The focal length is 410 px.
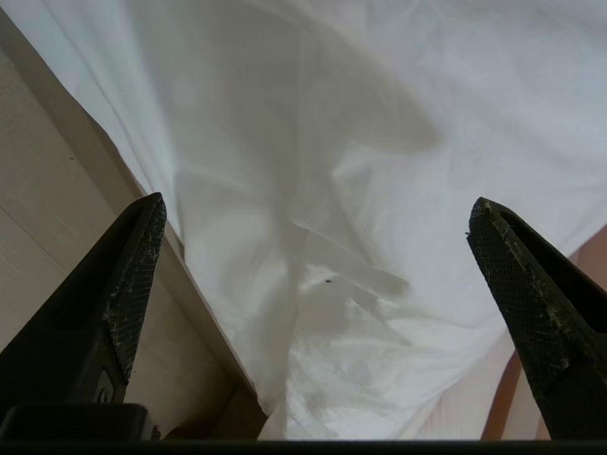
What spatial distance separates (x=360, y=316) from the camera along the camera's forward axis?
1.022ft

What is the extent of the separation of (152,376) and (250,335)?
683mm

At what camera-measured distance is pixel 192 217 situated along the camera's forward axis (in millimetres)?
361

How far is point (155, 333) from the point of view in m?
1.037

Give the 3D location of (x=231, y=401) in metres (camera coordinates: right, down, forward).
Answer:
(-0.288, 0.698, 1.619)

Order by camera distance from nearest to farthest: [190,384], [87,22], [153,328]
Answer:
[87,22], [153,328], [190,384]

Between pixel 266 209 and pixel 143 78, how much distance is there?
12.5 centimetres

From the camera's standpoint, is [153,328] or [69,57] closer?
[69,57]

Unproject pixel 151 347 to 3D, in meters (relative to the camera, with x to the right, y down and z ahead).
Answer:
(-0.395, 0.311, 1.044)

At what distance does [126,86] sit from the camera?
0.829ft

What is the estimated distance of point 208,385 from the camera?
56.07 inches

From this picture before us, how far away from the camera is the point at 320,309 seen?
35.4cm

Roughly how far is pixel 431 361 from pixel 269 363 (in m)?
0.307

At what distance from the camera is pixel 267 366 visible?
624mm

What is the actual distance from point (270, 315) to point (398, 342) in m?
0.182

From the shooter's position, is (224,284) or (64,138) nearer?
(224,284)

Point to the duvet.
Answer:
[330, 126]

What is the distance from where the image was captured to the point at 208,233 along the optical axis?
36.7cm
